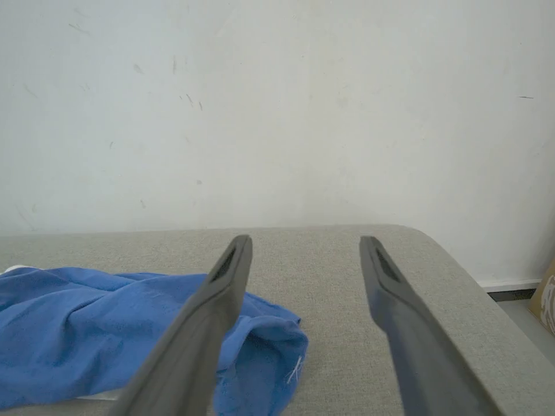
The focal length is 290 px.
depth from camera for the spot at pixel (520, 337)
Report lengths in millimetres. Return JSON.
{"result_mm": 294}
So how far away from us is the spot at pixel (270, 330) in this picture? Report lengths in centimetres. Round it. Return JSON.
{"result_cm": 23}
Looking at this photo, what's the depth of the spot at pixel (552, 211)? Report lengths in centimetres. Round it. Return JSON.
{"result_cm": 64}
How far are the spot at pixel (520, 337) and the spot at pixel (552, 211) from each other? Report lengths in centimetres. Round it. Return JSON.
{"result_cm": 56}
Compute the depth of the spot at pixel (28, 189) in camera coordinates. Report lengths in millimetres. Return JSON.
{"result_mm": 611}
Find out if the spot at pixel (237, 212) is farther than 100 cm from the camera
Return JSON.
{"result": false}
